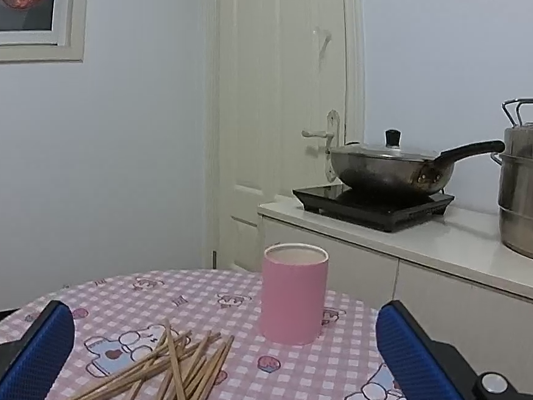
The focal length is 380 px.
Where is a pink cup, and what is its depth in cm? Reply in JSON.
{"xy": [294, 270], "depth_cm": 40.9}
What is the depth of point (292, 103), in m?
1.443
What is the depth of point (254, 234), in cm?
173.2
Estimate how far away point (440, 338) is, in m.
0.514
